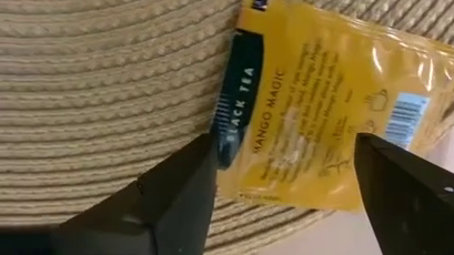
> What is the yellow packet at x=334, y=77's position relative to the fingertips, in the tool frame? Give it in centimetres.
1.2 cm right; 2.2 cm up; 0.6 cm forward
